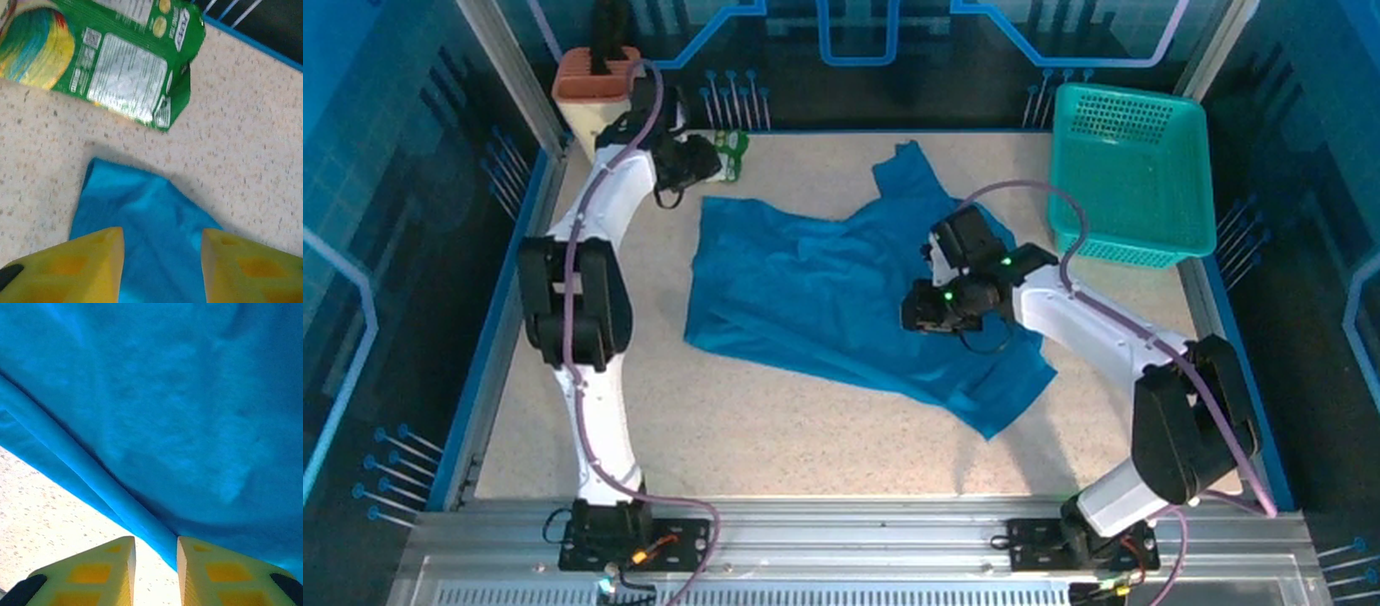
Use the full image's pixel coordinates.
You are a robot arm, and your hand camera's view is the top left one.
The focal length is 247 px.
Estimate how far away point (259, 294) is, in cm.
5.4
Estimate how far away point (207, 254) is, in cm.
8.2
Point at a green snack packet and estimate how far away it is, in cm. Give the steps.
Location: (126, 69)
Edge pixels: (3, 12), (190, 71)
Size in the image = sqrt((190 - 3)^2 + (71 - 12)^2) = 196 px
Actual size ≈ 15.3 cm
Distance from the camera = focal length * actual size / size in the image = 247 * 15.3 / 196 = 19.3 cm
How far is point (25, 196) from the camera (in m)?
0.188
